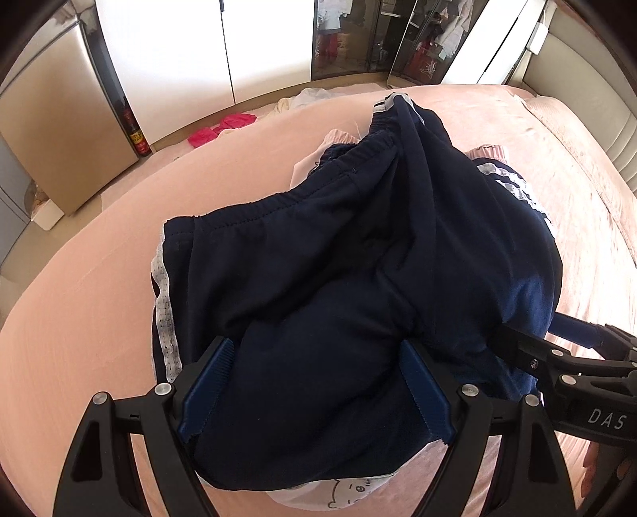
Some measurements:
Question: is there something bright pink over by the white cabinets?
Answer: yes, bright pink fabric

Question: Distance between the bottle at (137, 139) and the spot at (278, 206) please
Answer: 38.3 inches

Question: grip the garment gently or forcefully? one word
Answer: Gently

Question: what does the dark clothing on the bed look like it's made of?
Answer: soft fabric

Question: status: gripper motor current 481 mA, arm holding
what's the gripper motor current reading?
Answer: 481 mA

